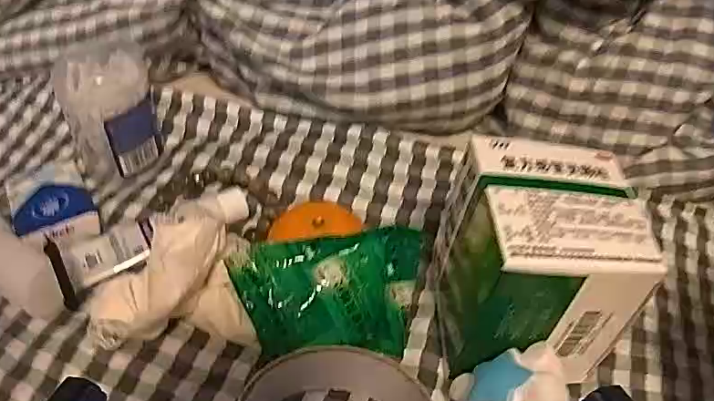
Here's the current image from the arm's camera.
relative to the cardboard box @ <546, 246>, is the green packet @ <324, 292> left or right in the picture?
left

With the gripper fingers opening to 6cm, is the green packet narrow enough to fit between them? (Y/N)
Y

